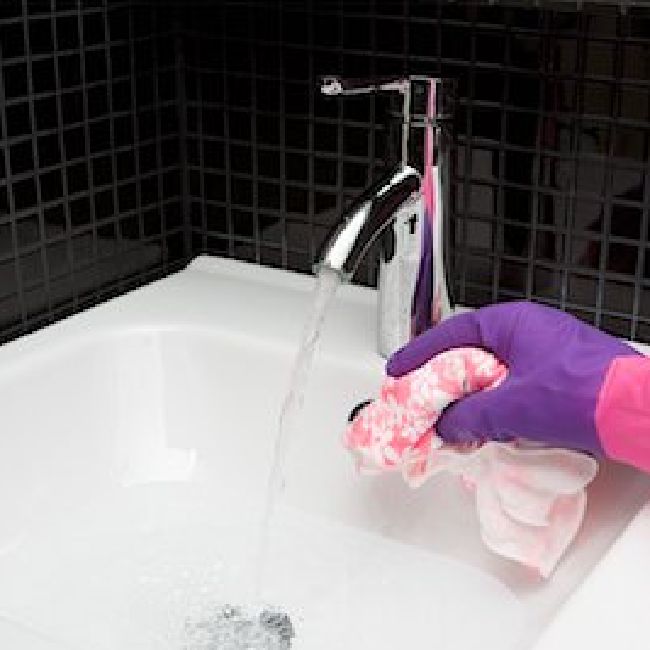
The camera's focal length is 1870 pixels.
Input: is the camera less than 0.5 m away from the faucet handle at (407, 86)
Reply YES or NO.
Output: NO.
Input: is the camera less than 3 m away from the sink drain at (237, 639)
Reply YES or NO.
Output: YES.
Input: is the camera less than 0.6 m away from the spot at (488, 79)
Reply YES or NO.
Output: NO.
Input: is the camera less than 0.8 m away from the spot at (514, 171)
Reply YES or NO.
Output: NO.
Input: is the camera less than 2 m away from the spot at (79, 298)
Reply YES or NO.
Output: YES.
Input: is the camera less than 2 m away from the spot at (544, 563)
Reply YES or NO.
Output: YES.
